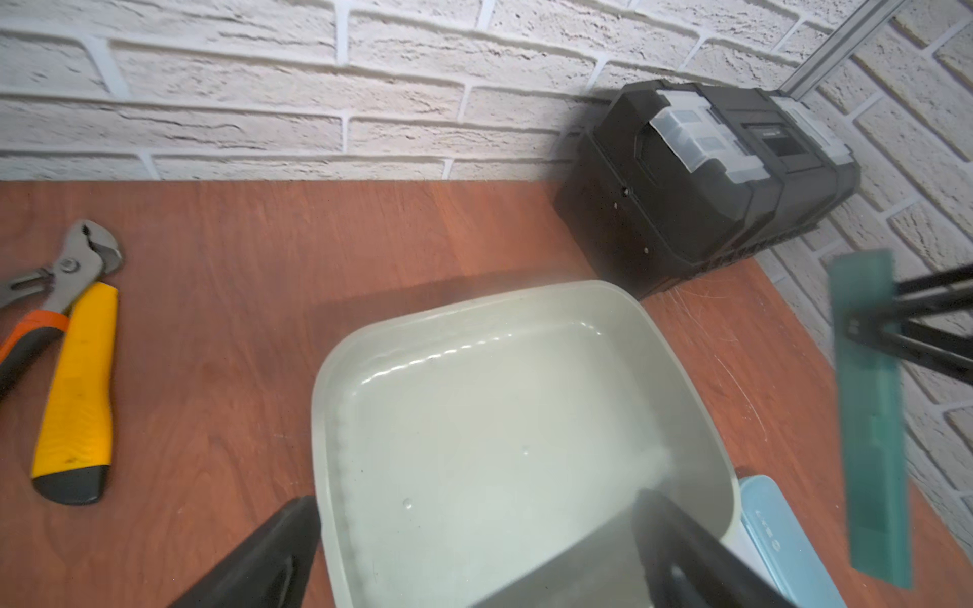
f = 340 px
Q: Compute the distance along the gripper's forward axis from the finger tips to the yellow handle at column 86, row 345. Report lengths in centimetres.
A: 15.2
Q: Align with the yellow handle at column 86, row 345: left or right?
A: left
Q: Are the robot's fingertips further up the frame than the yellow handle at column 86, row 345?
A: no
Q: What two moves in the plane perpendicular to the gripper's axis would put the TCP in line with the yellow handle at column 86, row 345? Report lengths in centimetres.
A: 29.2 to the left; 4.6 down
